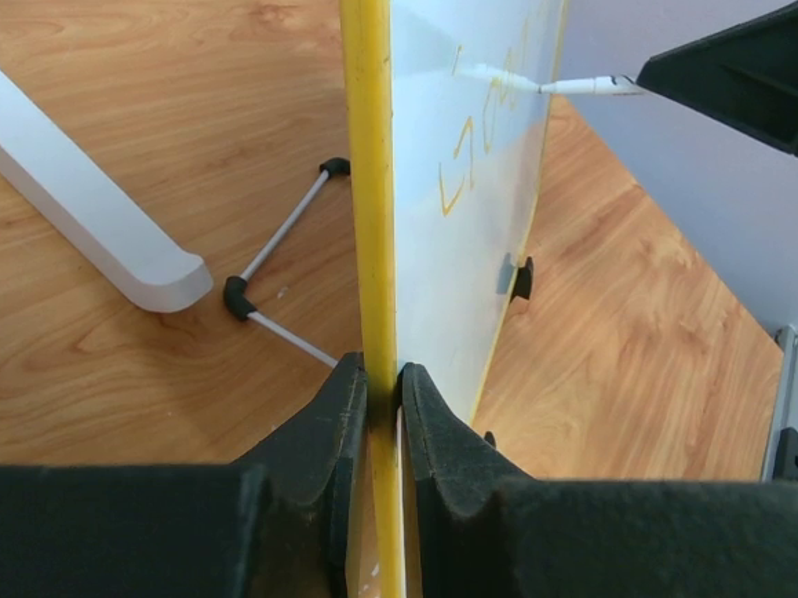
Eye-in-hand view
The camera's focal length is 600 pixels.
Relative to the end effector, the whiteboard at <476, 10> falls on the right.
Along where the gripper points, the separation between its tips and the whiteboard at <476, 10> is 2.2 inches.
